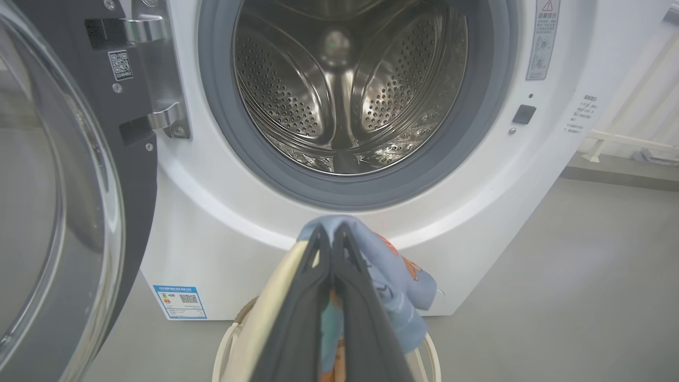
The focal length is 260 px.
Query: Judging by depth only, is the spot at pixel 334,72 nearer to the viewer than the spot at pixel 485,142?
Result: no
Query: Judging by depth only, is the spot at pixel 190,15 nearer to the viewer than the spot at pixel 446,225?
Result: yes
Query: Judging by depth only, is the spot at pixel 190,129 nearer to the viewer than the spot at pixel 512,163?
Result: yes
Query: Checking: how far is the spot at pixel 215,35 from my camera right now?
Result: about 232 millimetres
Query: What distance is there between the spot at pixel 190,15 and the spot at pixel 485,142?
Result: about 348 millimetres
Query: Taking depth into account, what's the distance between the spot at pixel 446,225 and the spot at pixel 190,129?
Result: about 365 millimetres
